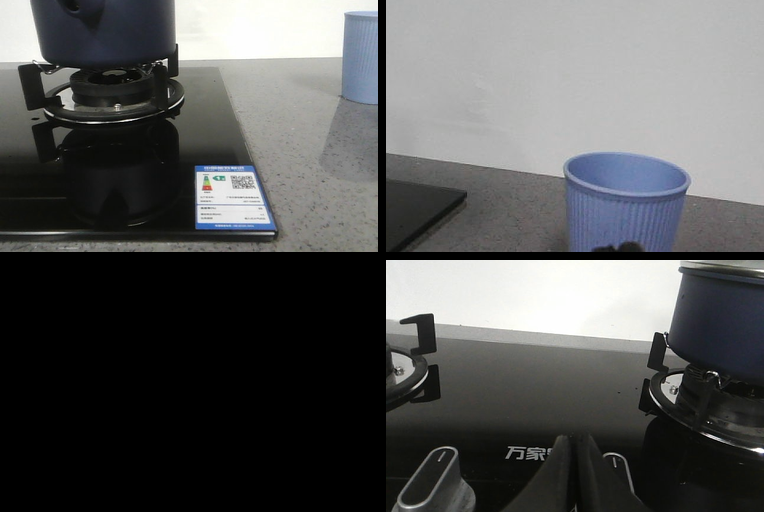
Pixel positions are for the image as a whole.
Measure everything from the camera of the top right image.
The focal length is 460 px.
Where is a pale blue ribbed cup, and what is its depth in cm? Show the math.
Location: (624, 216)
Edges: (567, 220), (681, 213)
Size in the image = √((681 − 567)² + (220 − 213)²) = 114 px
Actual size ≈ 7.1 cm
Distance = focal length × actual size / size in the image = 460 × 7.1 / 114 = 28.6 cm
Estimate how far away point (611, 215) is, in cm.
26.2
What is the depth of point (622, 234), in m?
0.266
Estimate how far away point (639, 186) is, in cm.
33.5
